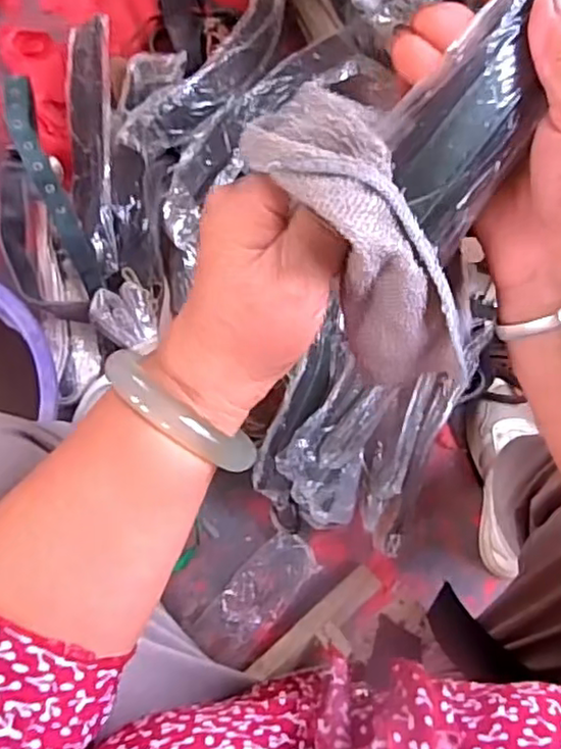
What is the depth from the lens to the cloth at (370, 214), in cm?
26.5
